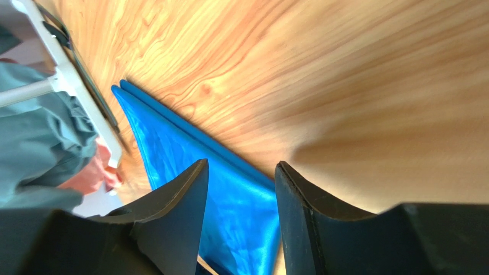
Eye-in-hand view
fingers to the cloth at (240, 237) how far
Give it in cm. About 13.1 cm.
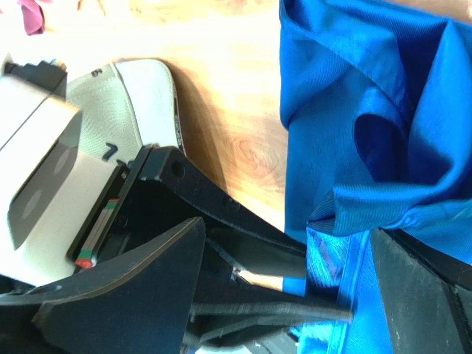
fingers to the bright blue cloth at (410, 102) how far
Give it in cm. About 7.2 cm.
